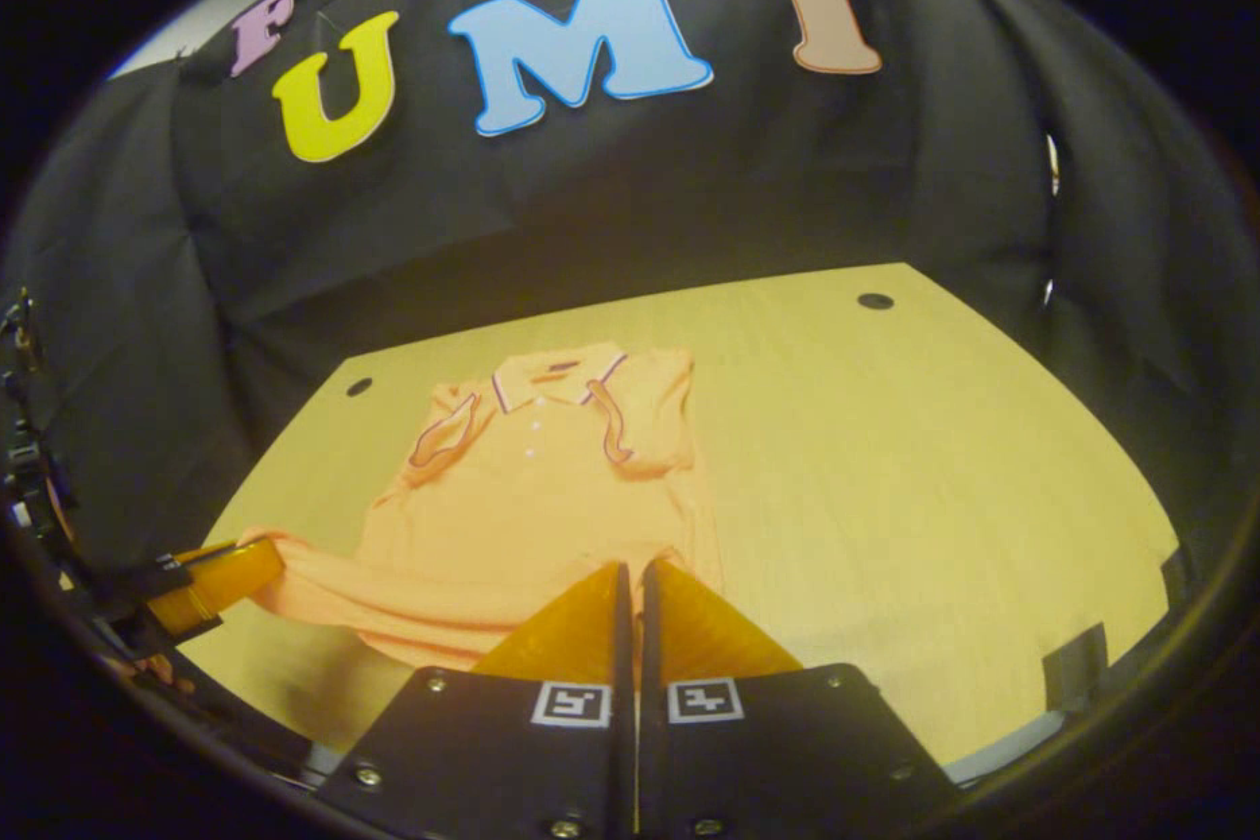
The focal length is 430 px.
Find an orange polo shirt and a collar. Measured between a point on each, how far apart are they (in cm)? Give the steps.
Orange polo shirt: at (543, 488), depth ≈ 35.7 cm
Collar: at (585, 364), depth ≈ 53.3 cm
Difference in the image plane ≈ 13.2 cm
Depth difference = 53.3 − 35.7 = 17.6 cm
Straight-line distance = √(difference in the image plane² + depth difference²) = √(13.2² + 17.6²) = 22.0 cm
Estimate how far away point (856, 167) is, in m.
0.514
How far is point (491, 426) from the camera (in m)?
0.446
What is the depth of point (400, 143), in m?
0.505
